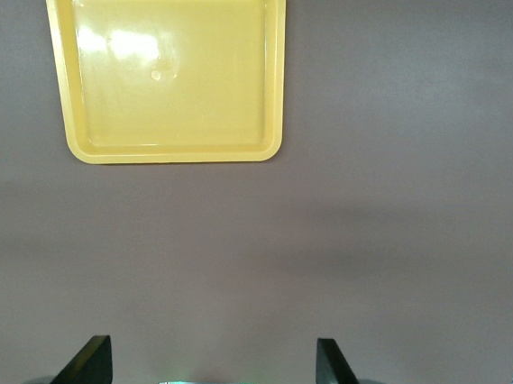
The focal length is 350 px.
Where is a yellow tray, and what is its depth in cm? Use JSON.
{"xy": [167, 80], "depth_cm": 54.2}
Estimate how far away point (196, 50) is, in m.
0.531
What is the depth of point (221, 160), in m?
0.557
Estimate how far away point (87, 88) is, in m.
0.537
